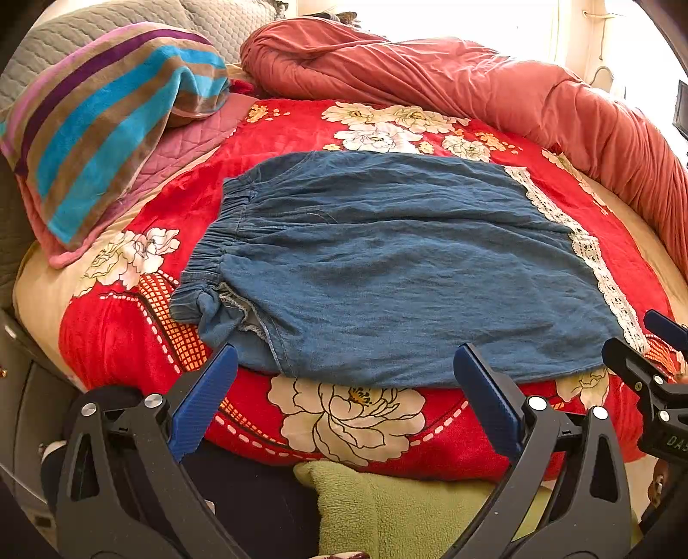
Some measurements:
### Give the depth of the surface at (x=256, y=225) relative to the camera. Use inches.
Roughly 9.8 in from the viewpoint.

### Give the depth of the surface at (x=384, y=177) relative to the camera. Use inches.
Roughly 12.3 in from the viewpoint.

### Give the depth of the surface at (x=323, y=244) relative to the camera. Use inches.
Roughly 9.7 in from the viewpoint.

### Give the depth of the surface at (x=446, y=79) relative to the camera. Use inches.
Roughly 20.1 in from the viewpoint.

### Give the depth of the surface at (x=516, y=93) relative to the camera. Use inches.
Roughly 18.4 in from the viewpoint.

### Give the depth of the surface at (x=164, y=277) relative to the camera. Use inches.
Roughly 8.2 in from the viewpoint.

